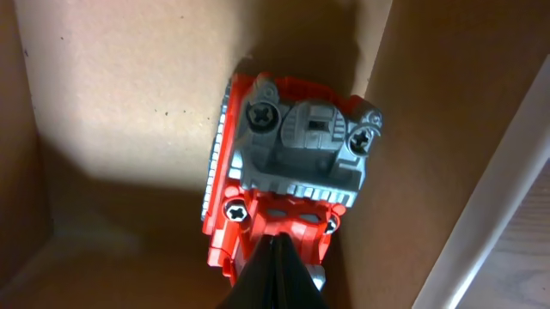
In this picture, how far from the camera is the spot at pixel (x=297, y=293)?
Around 0.060 meters
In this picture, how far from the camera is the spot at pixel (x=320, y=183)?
Around 0.108 meters
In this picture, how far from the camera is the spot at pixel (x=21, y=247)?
Around 0.156 meters
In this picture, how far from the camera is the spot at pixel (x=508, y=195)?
Around 0.074 meters
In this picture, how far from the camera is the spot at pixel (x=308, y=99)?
Around 0.104 meters
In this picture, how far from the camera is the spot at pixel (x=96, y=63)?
Around 0.143 meters
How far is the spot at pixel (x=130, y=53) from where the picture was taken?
Around 0.143 meters
